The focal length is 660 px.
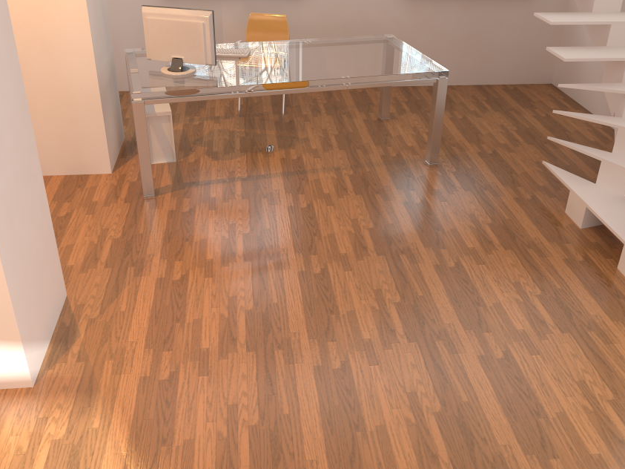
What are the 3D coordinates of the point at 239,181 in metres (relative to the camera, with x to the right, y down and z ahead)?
(-0.54, -0.39, 4.80)

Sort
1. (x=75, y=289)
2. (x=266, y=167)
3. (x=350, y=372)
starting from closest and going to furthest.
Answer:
(x=350, y=372) → (x=75, y=289) → (x=266, y=167)

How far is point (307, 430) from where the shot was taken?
9.13 ft

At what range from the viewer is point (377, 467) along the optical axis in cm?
262

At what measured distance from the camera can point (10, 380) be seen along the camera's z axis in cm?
294

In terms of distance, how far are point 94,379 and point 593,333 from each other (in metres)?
2.46

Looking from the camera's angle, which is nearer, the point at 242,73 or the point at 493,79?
the point at 242,73

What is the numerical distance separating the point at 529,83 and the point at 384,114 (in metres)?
2.00

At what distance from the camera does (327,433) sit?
2771 millimetres

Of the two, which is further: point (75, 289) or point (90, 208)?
point (90, 208)

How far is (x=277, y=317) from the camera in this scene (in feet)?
11.3

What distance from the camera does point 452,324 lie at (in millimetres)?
3405

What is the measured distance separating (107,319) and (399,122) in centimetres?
342

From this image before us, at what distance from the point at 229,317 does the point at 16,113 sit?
140cm

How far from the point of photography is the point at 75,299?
3.54 meters

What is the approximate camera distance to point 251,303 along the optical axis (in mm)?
3536

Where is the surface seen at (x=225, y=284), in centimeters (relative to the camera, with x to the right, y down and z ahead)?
(-48, 28, 368)

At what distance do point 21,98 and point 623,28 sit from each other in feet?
13.1

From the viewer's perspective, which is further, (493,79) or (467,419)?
(493,79)

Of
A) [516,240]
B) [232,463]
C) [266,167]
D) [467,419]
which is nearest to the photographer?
[232,463]

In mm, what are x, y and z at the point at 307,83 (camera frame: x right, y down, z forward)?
(-35, -1033, 4476)

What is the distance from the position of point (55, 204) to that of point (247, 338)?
6.47 ft

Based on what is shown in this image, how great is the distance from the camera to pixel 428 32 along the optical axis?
652 cm
